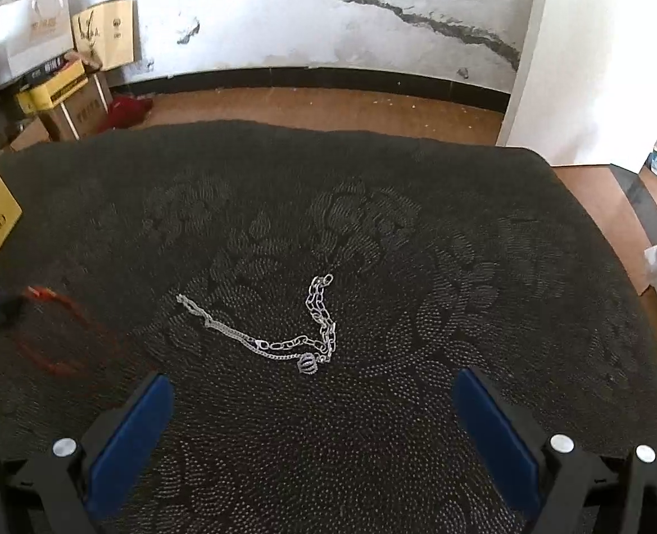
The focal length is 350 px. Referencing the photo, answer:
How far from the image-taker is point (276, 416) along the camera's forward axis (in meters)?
0.18

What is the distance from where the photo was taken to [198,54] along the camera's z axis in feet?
4.26

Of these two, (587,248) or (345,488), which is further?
(587,248)

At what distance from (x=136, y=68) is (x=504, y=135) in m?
1.69

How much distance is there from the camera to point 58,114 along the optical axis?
3.231 ft

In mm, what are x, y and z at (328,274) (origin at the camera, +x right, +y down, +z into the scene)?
(0, 5, 246)

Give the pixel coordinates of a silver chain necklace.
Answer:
(298, 343)

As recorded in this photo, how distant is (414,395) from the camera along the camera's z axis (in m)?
0.19

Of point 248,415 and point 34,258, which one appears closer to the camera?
point 248,415

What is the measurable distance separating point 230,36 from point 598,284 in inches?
62.22

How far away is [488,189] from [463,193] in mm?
31

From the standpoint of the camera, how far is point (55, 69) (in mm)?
903

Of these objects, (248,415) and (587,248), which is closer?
(248,415)

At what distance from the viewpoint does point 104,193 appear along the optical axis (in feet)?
1.02

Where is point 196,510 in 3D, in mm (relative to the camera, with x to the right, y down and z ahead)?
(-73, 137, 147)

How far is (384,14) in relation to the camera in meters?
1.10

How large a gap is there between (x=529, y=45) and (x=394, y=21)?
2.088 feet

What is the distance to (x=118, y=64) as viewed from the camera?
1.18m
